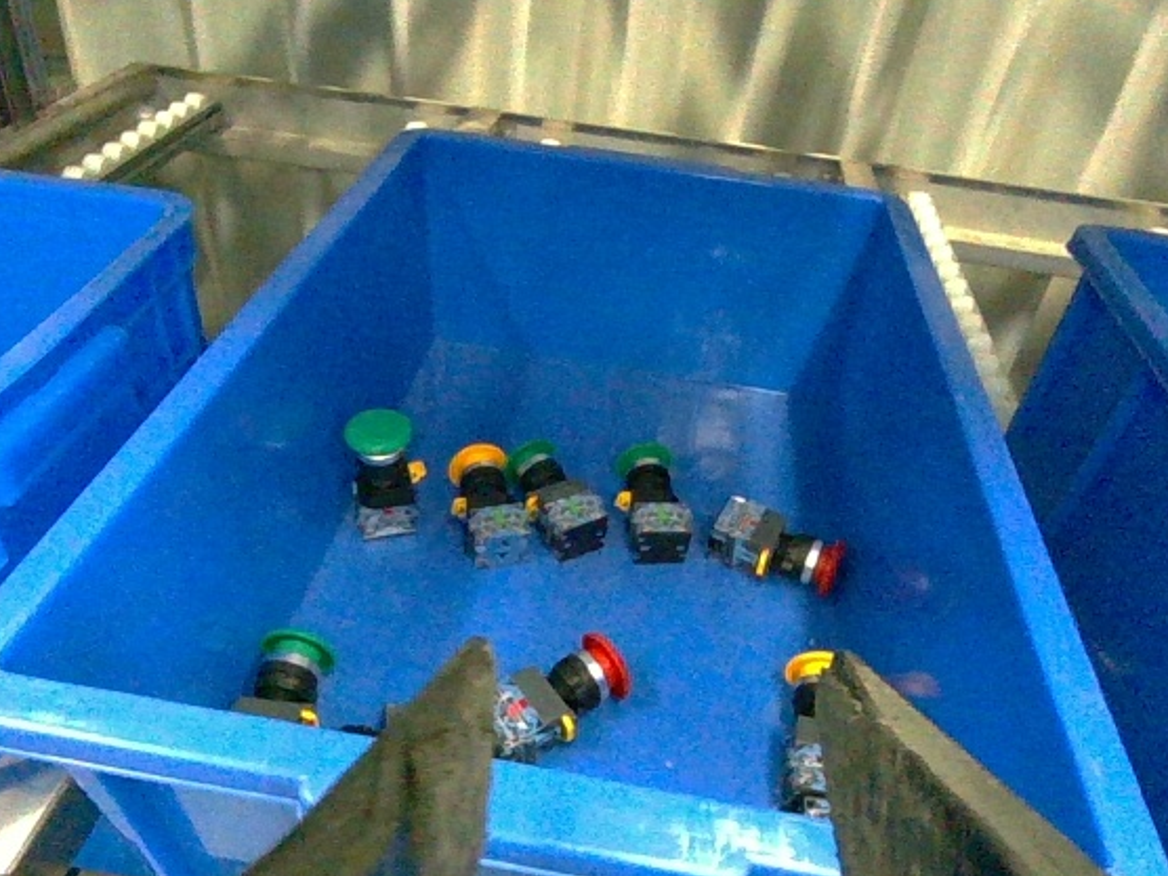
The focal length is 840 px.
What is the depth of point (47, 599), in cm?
25.2
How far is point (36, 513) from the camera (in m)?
0.356
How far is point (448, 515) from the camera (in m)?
0.542
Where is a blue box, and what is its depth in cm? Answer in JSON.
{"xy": [496, 288], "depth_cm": 67.1}
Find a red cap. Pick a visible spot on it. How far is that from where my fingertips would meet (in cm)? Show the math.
Where the fingertips would meet: pixel (649, 661), depth ≈ 10.2 cm
Red cap: pixel (599, 645), depth ≈ 44.2 cm
Ahead = object depth − fingertip depth = 44.2 − 10.2 = 34.0 cm
Right of the fingertips ≈ 0.3 cm
Down from the fingertips ≈ 6.4 cm
Total distance = √(ahead² + right² + down²) = √(34.0² + 0.3² + 6.4²) = 34.6 cm
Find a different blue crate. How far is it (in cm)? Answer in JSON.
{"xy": [1131, 429], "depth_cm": 44.4}
